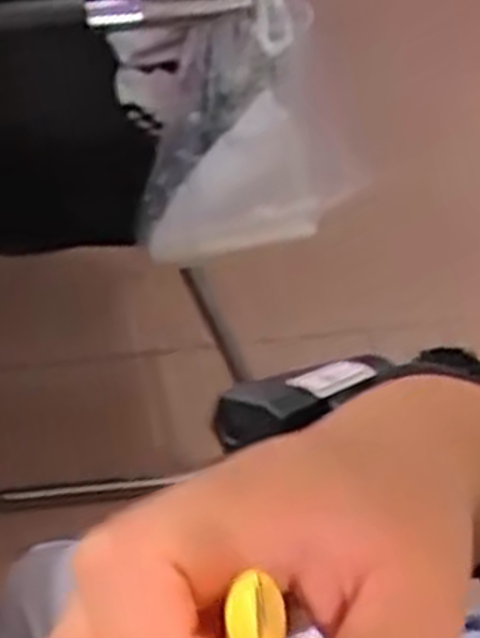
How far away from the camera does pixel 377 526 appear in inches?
8.50

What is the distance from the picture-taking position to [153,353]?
55.07 inches

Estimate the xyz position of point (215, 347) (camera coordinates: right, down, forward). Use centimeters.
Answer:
(-3.3, 3.8, 140.2)

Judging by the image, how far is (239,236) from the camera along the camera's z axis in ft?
3.370

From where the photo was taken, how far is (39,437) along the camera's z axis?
1.392m

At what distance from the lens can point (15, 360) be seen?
136.0 centimetres

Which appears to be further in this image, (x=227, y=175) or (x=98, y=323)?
(x=98, y=323)

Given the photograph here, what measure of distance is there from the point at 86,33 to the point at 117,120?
0.365ft

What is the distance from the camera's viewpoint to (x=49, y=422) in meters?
1.390

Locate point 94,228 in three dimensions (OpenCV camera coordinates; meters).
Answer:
(-0.139, -0.084, 1.014)

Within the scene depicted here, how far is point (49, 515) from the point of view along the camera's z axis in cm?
120.2

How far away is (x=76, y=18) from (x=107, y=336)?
593mm

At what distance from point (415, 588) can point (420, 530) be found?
0.57 inches

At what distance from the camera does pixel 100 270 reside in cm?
135.0

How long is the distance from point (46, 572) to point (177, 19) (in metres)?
0.453

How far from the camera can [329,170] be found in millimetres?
1007

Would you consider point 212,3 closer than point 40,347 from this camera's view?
Yes

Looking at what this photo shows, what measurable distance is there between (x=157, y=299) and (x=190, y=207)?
16.68 inches

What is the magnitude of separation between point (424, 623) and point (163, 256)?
2.701ft

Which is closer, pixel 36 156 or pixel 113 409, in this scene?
pixel 36 156

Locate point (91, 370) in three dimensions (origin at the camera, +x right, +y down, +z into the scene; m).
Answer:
(-0.196, 0.069, 1.389)
